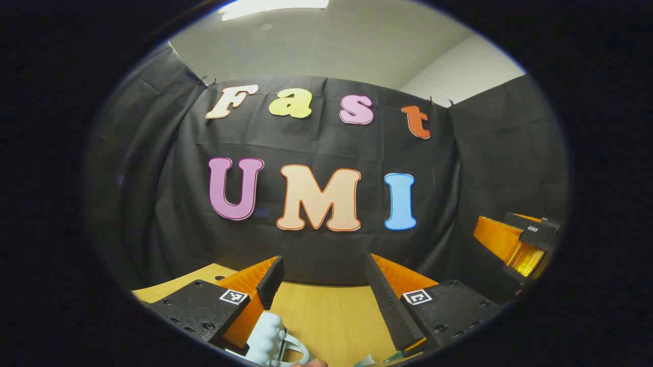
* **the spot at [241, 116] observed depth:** 0.68 meters
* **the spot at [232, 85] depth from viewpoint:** 0.74 meters
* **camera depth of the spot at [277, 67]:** 1.56 meters
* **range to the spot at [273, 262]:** 0.13 meters
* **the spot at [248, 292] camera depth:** 0.07 meters
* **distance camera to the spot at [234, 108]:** 0.69 meters
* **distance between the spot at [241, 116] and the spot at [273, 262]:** 0.83 meters
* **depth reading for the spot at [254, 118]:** 0.68 meters
